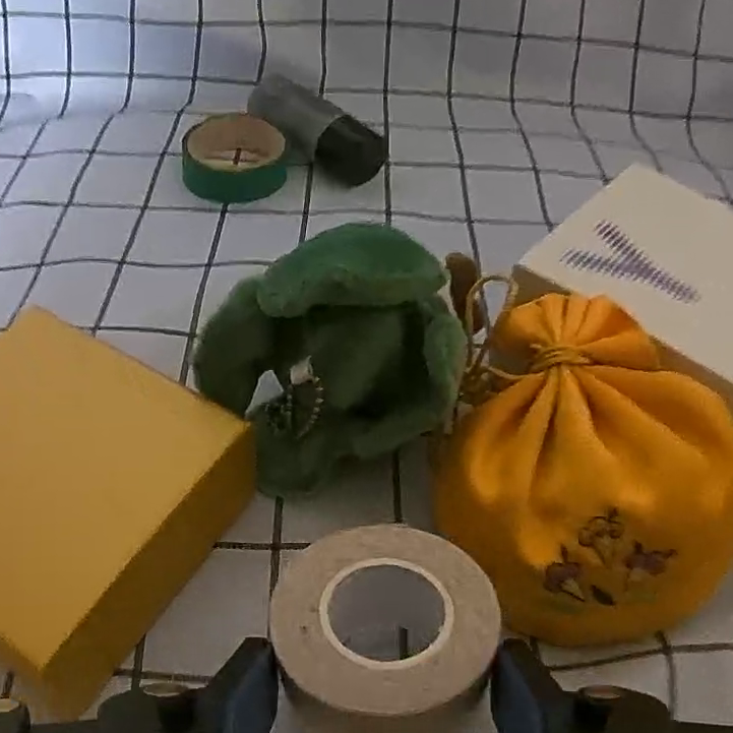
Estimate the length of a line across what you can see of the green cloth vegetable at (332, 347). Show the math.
Real span ≈ 5.5 cm
Endpoints: (278, 260), (395, 448)
Apparent span = √((395 − 278)² + (448 − 260)²) = 221 px
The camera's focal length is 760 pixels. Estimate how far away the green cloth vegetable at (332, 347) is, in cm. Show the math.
Distance = focal length × real span / apparent span = 760 × 5.5 / 221 = 18.9 cm
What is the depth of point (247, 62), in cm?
34.5
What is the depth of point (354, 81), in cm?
36.5
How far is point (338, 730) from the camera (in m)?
0.13
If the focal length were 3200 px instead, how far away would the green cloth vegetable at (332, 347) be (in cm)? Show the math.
Distance = focal length × real span / apparent span = 3200 × 5.5 / 221 = 79.6 cm
